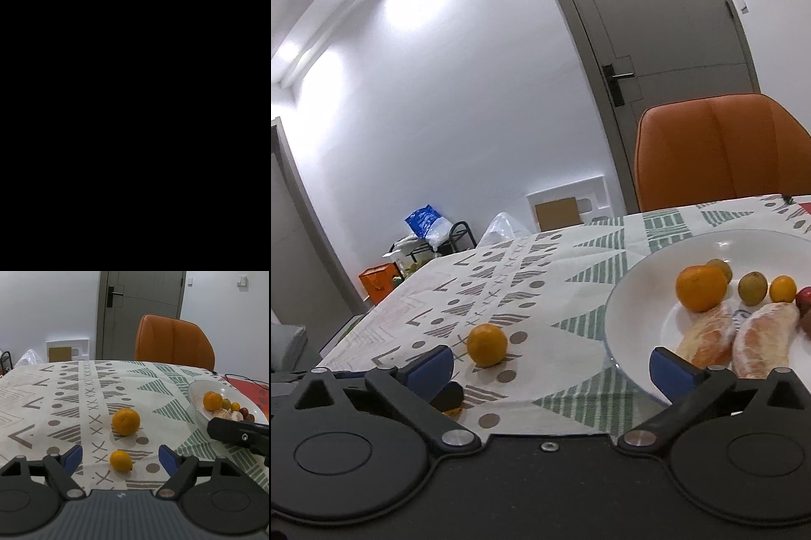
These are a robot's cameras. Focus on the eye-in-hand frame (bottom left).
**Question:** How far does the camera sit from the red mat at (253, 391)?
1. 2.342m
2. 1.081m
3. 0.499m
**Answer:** 3

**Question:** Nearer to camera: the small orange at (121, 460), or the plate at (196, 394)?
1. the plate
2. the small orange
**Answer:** 2

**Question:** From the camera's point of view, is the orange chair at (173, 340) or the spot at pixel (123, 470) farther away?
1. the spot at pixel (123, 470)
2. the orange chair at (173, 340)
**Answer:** 2

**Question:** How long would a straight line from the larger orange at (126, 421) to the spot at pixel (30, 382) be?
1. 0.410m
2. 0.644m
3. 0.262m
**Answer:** 3

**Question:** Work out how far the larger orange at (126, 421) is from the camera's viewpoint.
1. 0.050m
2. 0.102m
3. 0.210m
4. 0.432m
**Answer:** 3

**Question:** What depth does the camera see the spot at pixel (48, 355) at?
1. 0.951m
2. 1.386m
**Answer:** 2

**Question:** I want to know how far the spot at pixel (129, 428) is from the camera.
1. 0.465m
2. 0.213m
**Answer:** 2

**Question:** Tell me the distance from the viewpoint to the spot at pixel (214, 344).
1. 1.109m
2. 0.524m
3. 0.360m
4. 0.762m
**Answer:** 1

